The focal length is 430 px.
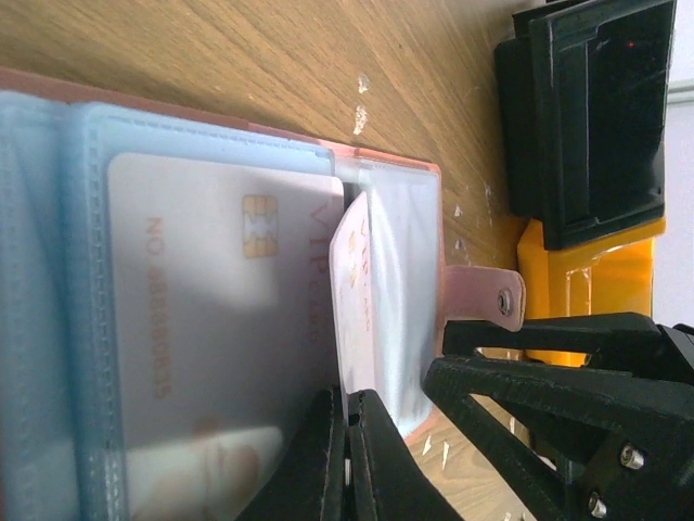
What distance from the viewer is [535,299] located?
280 millimetres

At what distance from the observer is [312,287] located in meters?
0.098

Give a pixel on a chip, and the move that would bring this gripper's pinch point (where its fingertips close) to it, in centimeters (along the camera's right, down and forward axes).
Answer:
(260, 228), offset (-1.8, -4.1, -1.1)

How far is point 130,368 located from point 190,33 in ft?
0.198

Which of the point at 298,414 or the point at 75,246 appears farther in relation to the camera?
the point at 298,414

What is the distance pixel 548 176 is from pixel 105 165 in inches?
8.41

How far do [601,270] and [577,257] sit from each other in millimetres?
173

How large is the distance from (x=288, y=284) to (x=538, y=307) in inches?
9.21

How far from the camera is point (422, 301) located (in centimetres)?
14.6

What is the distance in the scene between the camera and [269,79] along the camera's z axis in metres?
0.095

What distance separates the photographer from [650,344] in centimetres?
15.8

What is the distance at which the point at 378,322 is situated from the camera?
0.402 feet

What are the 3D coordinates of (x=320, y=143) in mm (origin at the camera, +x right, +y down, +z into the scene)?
(-6, -31, 109)

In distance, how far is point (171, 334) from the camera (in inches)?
2.80

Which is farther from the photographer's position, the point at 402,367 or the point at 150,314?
the point at 402,367

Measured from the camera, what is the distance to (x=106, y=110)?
60mm

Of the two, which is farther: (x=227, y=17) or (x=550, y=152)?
(x=550, y=152)

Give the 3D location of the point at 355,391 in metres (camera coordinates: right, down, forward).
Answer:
(0.002, 0.030, 0.100)

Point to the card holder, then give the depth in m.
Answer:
(64, 271), 0.060 m
